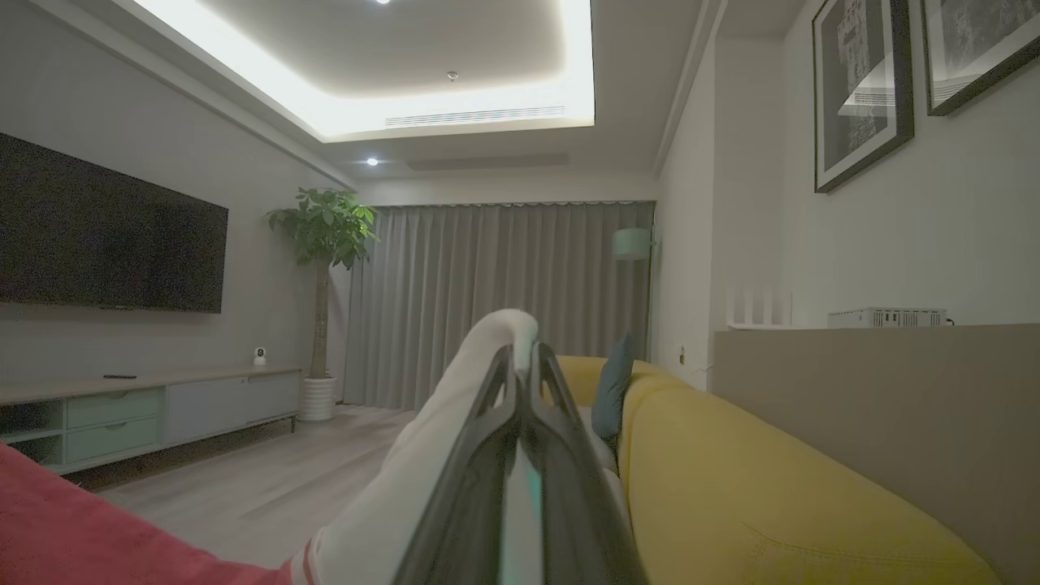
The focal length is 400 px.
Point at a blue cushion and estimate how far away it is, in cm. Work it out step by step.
Pixel: (610, 397)
Opposite edges: (602, 439), (621, 338)
Span in the image = √((621 − 602)² + (439 − 338)²) = 103 px
Real span ≈ 47.5 cm
Distance = focal length × real span / span in the image = 400 × 47.5 / 103 = 184.5 cm
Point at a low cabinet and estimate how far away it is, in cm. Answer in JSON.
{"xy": [147, 406], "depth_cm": 198.7}
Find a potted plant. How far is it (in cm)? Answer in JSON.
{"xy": [322, 236], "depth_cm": 331.7}
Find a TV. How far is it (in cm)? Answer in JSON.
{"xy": [105, 244], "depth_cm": 201.9}
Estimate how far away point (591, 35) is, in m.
2.09
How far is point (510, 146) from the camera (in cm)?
341.4
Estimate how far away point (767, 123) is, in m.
1.67
